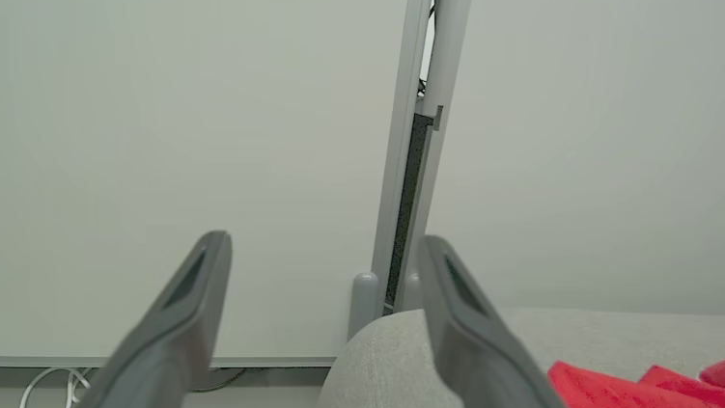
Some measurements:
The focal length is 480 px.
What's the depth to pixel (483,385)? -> roughly 2.9 inches
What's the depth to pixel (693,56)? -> roughly 26.6 inches
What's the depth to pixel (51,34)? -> roughly 21.4 inches
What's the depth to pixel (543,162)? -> roughly 27.9 inches
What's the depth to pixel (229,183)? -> roughly 25.5 inches
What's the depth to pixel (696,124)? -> roughly 28.3 inches
